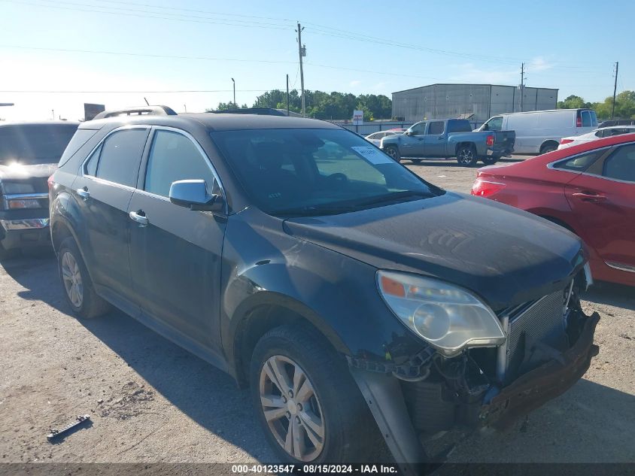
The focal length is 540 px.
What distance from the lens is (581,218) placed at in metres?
5.06

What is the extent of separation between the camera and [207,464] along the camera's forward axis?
115 inches

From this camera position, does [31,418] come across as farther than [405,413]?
Yes

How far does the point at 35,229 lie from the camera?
685 cm

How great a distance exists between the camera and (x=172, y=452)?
3.04 m

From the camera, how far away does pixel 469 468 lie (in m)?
2.79

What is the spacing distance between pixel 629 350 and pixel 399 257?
104 inches

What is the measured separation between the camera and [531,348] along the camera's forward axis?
2.60 metres

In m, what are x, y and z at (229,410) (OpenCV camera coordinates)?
(-0.57, 1.11, 3.46)

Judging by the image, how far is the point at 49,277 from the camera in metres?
6.62

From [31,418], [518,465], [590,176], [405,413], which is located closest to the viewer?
[405,413]

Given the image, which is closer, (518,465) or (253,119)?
(518,465)

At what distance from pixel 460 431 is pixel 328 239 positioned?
1057mm

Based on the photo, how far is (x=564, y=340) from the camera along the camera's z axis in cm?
287

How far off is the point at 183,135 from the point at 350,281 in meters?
1.85

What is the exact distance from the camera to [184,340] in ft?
11.5

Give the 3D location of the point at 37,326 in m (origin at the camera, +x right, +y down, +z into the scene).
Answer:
(-2.59, 0.82, 4.95)

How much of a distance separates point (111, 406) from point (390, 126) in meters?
56.9

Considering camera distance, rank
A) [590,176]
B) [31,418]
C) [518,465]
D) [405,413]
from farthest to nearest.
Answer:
[590,176] → [31,418] → [518,465] → [405,413]

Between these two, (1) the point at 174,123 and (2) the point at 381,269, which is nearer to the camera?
(2) the point at 381,269

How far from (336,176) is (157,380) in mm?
1960

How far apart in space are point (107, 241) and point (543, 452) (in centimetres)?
335

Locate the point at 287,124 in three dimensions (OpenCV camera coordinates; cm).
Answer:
(-22, -85, 402)
